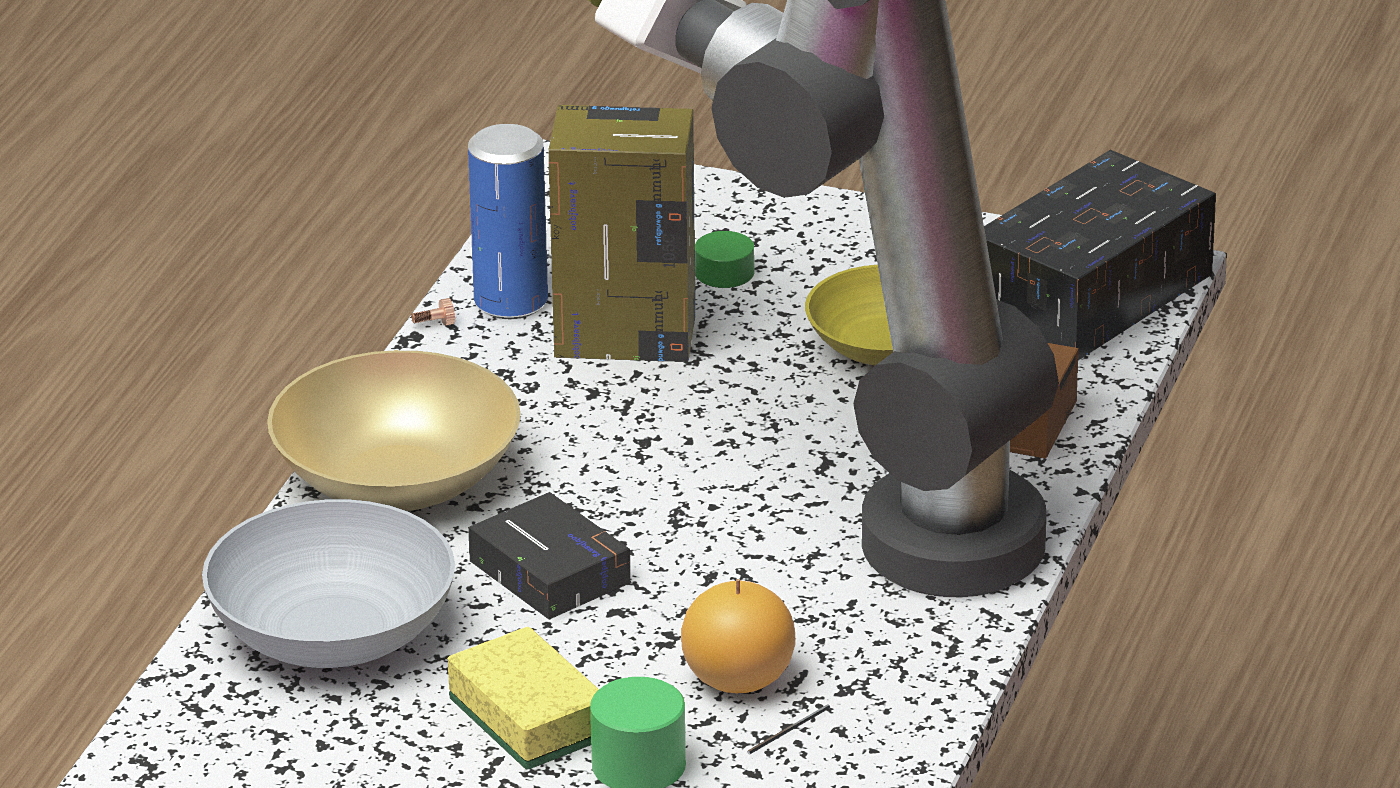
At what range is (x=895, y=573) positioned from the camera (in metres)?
3.461

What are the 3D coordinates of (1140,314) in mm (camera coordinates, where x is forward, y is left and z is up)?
(3743, -312, 56)

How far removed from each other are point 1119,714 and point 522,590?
115.5cm

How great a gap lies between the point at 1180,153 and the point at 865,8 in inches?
80.97

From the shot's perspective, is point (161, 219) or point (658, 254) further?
point (161, 219)

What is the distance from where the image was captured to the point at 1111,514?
15.605ft

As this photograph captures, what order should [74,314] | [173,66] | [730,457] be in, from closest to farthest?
1. [730,457]
2. [74,314]
3. [173,66]

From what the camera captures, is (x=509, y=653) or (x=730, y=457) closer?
(x=509, y=653)

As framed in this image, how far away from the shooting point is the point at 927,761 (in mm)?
3305

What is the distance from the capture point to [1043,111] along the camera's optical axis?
211.92 inches

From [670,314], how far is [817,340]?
11.4cm

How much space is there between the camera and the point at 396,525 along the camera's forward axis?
3464 millimetres

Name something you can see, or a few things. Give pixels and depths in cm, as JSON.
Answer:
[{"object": "bowl", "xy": [329, 581], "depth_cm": 346.7}]

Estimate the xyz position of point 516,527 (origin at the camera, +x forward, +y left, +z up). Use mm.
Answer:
(3480, 121, -88)

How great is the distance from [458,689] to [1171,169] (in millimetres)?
2070

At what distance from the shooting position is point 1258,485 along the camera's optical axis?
188.74 inches

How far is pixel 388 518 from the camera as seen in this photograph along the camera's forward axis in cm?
346.6

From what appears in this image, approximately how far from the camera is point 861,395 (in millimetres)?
3422
